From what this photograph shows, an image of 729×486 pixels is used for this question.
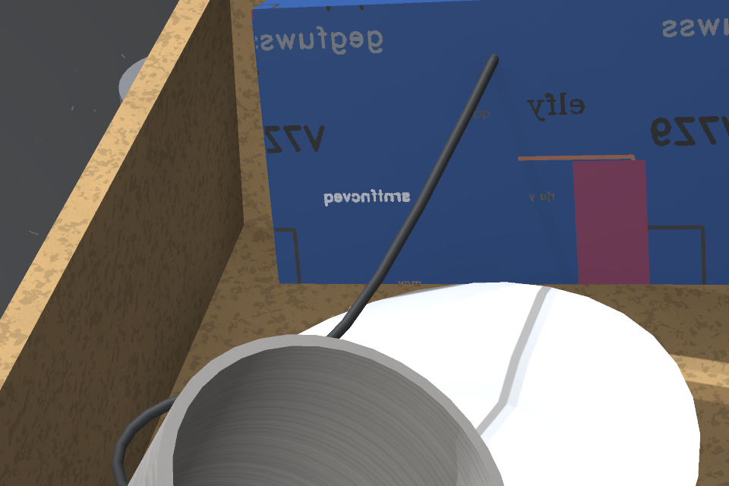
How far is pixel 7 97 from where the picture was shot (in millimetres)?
765

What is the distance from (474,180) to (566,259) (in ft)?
0.12

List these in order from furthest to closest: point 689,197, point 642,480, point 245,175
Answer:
point 245,175 → point 689,197 → point 642,480

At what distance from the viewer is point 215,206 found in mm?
648

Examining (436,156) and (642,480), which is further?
(436,156)

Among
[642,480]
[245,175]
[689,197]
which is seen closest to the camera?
[642,480]

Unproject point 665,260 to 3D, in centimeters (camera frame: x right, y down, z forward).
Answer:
(9.1, 0.5, 53.6)

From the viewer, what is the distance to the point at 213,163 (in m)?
0.64

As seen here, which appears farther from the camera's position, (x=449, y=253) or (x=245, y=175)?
(x=245, y=175)

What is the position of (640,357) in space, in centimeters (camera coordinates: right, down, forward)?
(7.8, 3.2, 50.2)

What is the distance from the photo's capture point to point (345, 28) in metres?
0.54

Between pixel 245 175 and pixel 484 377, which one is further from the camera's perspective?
pixel 245 175

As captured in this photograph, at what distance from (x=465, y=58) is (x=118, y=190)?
111mm

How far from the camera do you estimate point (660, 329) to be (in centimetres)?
64.8

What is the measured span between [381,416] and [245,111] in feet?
0.89

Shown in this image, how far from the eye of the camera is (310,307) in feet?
2.16

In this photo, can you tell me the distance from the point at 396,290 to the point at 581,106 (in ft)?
0.52

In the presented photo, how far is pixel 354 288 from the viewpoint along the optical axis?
0.67 meters

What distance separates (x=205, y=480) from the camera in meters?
0.43

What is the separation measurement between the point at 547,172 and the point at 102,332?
0.14m

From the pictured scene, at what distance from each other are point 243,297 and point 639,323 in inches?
5.77

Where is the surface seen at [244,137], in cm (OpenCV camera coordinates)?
(-4.5, -4.0, 66.6)

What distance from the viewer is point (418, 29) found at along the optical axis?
1.746 ft
